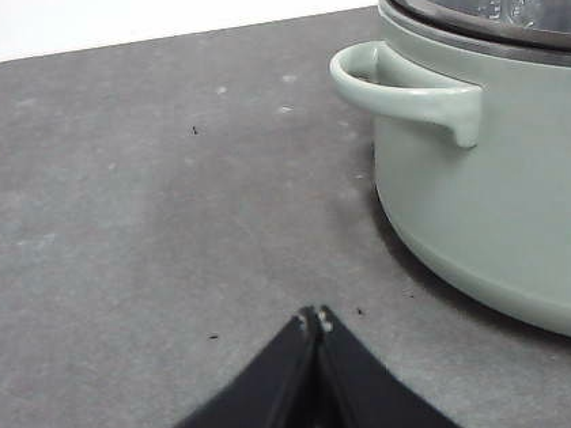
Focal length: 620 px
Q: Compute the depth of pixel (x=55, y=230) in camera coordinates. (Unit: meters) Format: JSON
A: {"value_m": 0.406}
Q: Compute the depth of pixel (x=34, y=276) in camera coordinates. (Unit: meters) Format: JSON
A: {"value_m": 0.364}
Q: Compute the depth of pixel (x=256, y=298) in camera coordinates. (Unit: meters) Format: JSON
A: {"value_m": 0.324}
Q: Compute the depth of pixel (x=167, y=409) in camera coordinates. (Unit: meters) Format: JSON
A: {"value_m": 0.270}
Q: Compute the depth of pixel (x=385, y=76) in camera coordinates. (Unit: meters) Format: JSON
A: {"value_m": 0.268}
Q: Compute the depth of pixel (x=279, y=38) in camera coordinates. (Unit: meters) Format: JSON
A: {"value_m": 0.698}
